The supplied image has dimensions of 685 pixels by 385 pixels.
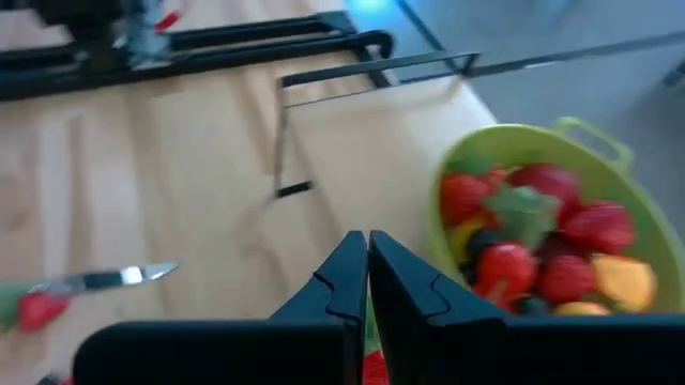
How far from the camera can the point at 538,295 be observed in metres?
0.19

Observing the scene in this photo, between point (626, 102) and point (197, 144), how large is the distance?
2552mm

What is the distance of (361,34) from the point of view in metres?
0.57

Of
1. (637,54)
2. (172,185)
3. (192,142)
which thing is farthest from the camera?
(637,54)

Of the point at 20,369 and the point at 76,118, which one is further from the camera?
the point at 76,118

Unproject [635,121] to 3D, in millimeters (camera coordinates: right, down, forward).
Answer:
(1699, -404, 1993)

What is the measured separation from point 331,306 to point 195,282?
0.34 m

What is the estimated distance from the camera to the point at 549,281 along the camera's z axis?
191 mm

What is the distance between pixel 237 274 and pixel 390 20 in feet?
6.99

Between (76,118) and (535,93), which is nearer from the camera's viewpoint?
(76,118)

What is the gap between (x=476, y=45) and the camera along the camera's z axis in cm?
213.3

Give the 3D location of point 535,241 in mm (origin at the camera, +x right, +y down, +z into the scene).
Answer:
(109, 28, 194)

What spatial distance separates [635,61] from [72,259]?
10.296 feet

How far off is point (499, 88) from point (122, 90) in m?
1.96

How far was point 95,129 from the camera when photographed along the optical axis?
433 millimetres

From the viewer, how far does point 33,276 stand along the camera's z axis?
0.34 metres

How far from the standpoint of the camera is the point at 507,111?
1873 millimetres

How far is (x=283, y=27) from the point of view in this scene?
563 millimetres

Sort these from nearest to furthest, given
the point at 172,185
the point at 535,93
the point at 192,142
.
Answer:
the point at 172,185
the point at 192,142
the point at 535,93

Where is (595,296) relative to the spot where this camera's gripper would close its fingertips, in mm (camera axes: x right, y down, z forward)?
(125, 38, 75)

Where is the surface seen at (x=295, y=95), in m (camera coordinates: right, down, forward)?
(-0.065, -0.141, 0.515)

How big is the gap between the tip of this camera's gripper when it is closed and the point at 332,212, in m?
0.15

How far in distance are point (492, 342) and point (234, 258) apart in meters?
0.37

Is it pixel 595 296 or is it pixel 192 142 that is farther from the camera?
pixel 192 142

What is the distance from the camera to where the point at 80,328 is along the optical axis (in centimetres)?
32.2

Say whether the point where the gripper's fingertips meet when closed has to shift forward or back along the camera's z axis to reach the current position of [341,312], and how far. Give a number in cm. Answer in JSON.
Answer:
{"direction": "back", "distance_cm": 4.8}

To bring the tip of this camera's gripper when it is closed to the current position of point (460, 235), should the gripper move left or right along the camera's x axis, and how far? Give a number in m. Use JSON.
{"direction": "right", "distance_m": 0.063}
